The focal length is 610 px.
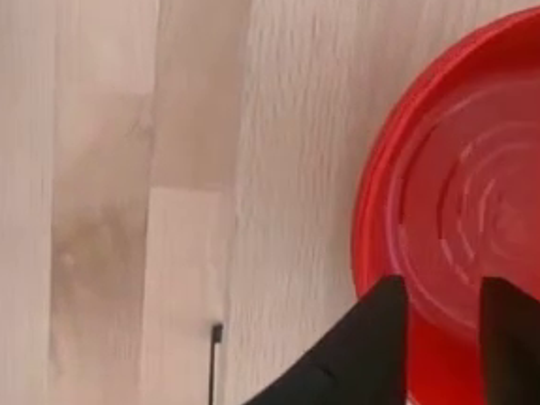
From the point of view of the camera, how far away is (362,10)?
186 millimetres

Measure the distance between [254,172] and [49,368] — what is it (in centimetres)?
22.8

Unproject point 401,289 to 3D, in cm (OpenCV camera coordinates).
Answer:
(2.2, 1.4, 9.8)

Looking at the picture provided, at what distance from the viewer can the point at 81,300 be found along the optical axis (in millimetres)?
356

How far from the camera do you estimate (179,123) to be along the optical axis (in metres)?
0.339

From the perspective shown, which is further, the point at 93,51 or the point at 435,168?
the point at 93,51

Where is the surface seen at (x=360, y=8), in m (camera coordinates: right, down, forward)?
(0.028, -0.059, 0.186)

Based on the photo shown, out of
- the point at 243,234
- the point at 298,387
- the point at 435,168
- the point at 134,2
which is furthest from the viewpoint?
the point at 134,2

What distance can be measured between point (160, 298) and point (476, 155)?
9.02 inches

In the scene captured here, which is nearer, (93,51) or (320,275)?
(320,275)

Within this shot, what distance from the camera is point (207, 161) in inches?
13.51

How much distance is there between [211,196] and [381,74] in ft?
0.572

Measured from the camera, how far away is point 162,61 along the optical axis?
1.092ft

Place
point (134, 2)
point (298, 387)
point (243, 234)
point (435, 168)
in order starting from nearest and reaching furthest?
1. point (298, 387)
2. point (435, 168)
3. point (243, 234)
4. point (134, 2)

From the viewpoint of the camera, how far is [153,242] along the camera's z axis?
0.350m

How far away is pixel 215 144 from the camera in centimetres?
34.1

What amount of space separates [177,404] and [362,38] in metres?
0.261

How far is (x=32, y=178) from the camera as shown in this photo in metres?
0.342

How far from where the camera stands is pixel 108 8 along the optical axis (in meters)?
0.327

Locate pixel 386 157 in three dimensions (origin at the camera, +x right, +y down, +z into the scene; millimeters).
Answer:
(29, -11, 150)

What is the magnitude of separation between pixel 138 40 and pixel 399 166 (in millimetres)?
206

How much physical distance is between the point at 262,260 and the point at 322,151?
4.0 cm

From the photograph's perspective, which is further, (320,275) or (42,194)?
(42,194)
